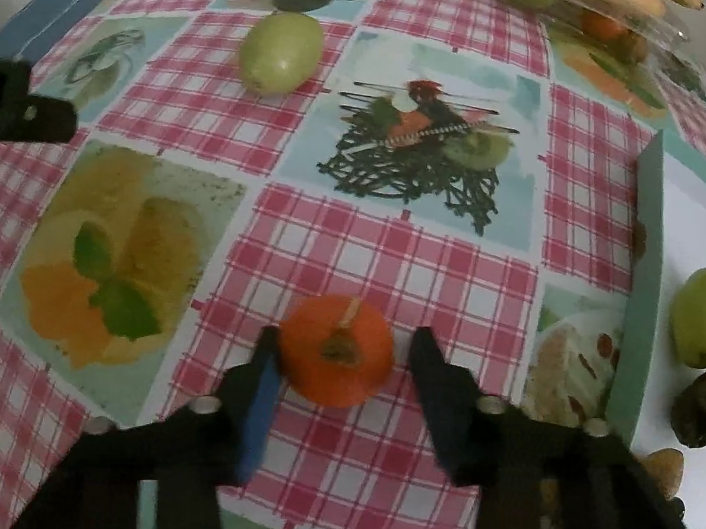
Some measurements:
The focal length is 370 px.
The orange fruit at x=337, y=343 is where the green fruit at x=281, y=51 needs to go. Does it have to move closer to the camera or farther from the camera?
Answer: closer
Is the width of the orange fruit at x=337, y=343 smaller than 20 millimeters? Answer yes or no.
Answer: no
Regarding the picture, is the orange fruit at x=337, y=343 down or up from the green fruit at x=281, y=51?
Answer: down
